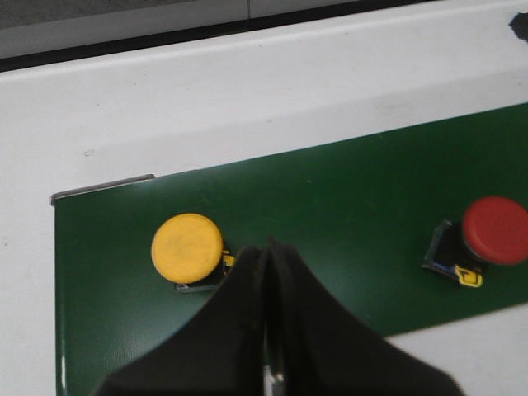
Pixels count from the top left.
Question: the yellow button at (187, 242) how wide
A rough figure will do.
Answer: 4 centimetres

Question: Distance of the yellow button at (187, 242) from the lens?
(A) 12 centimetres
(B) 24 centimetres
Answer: (B)

